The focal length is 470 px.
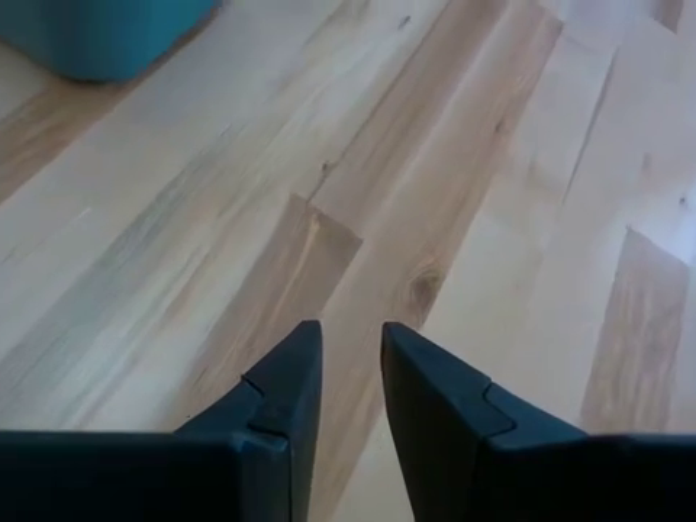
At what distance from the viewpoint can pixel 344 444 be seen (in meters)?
0.186

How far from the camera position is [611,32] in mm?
377

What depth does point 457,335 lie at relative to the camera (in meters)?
0.223

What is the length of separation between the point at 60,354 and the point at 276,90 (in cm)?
16.2

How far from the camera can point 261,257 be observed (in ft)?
0.673

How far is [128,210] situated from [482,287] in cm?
16.9

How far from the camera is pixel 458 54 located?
0.305m

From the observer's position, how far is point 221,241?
0.201 m

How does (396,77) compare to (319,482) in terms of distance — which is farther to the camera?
(396,77)

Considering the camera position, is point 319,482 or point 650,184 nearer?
point 319,482

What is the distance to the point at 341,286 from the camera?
0.699 feet

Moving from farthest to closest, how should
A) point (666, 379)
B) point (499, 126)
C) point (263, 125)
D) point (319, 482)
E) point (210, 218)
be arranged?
point (499, 126) > point (666, 379) > point (263, 125) > point (210, 218) > point (319, 482)

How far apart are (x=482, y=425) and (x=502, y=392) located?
0.039ft

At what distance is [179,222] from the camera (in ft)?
0.649

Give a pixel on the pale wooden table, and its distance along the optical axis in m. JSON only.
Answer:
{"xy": [538, 173], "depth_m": 0.286}

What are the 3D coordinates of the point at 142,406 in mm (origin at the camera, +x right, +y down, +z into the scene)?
(-75, 54, 166)

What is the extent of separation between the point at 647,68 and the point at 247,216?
0.340m

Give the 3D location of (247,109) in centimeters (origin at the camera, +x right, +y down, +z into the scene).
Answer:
(-5.1, -7.6, 23.3)
